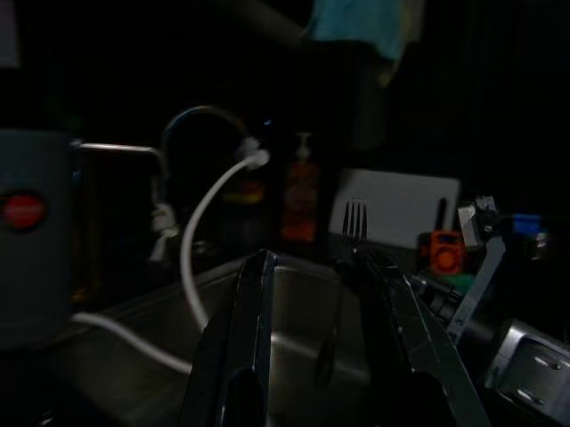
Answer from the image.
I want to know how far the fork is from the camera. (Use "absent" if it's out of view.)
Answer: 100 centimetres.
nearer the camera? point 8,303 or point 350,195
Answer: It's point 8,303.
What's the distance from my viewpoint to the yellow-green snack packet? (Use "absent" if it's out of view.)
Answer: absent
